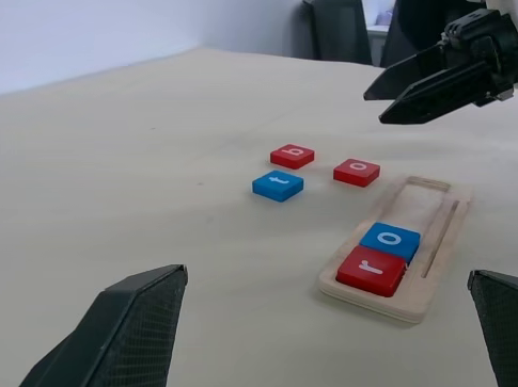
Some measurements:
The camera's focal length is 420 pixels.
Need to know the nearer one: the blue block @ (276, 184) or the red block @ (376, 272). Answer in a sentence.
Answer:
That's the red block.
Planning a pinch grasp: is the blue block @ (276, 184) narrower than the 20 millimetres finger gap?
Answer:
No
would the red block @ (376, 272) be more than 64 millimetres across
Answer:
No
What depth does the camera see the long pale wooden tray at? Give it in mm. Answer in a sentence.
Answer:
I'd say 314 millimetres.
